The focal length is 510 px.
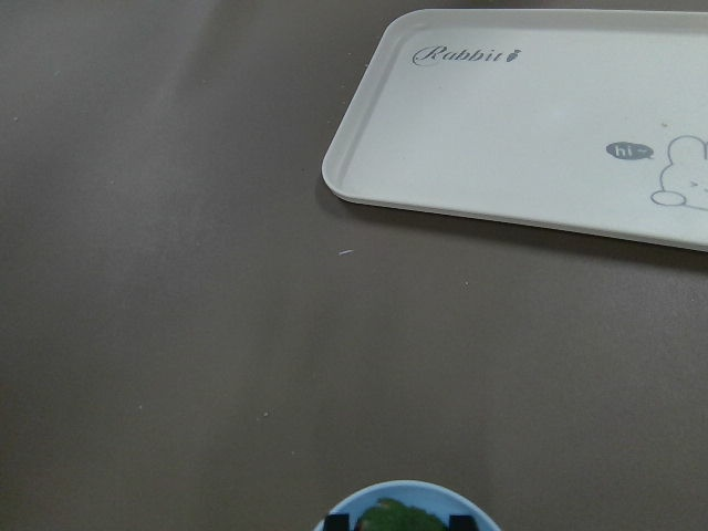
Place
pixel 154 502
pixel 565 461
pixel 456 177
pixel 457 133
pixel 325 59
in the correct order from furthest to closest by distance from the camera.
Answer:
pixel 325 59
pixel 457 133
pixel 456 177
pixel 154 502
pixel 565 461

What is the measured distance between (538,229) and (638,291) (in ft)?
0.223

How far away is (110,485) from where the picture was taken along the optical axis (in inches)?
11.20

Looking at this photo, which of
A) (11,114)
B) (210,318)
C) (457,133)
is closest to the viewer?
(210,318)

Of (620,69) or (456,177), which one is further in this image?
(620,69)

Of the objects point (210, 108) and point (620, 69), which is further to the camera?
point (210, 108)

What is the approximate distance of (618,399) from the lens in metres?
0.258

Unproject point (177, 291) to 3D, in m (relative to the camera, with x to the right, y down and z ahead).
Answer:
(-0.122, 0.019, 0.351)

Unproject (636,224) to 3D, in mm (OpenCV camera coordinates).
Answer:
(171, -24, 310)

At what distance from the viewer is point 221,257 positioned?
36.0 cm

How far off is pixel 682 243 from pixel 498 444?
0.517 ft

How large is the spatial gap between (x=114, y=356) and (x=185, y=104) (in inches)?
9.79

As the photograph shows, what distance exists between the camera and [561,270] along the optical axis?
0.304 m

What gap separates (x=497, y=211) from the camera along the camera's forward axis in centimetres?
32.6

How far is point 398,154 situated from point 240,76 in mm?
193

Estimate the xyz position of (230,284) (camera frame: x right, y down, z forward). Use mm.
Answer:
(-84, 14, 346)

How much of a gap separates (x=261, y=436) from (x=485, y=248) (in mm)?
175

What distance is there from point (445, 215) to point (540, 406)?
0.137m

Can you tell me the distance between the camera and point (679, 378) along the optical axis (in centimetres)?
25.9

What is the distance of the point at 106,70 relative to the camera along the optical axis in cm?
53.0

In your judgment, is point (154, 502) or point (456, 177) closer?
point (154, 502)

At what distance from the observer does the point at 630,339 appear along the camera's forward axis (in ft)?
0.899

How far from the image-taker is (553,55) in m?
0.407
